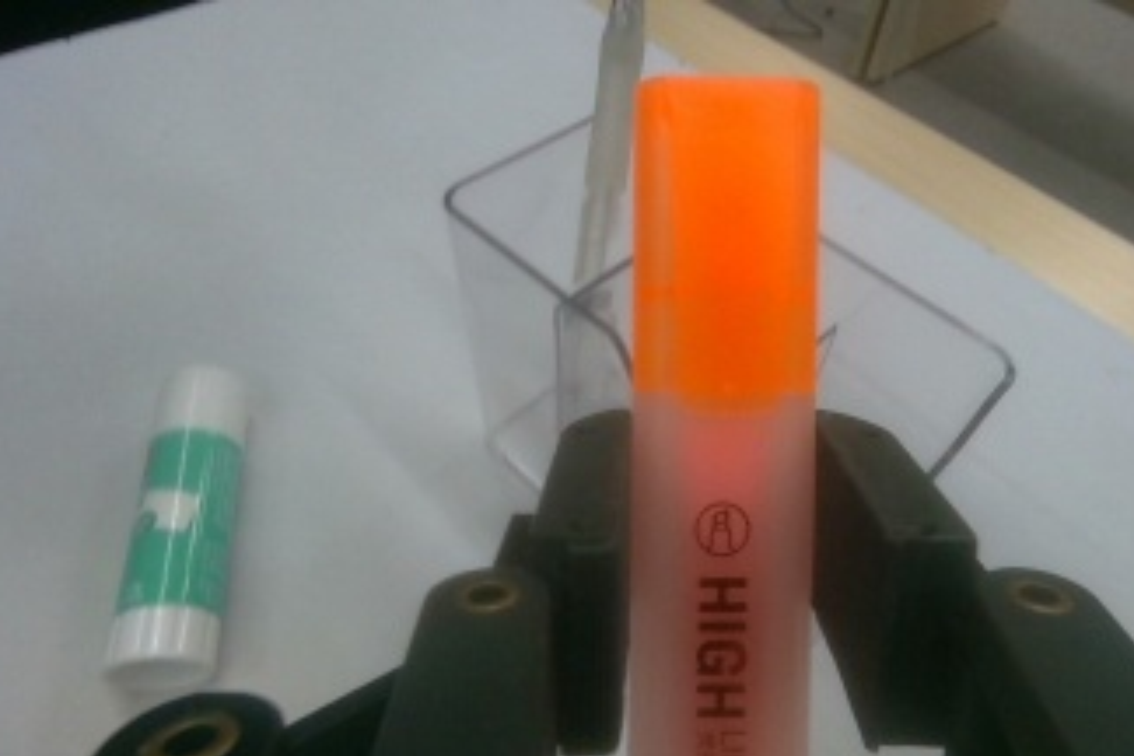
The distance from the camera to the glue stick seen at [173, 589] comes out to 199 mm.
Tip to tip, the glue stick seen at [173, 589] measures about 96 mm.
The orange-capped highlighter seen at [729, 131] has a depth from the camera of 76 mm.
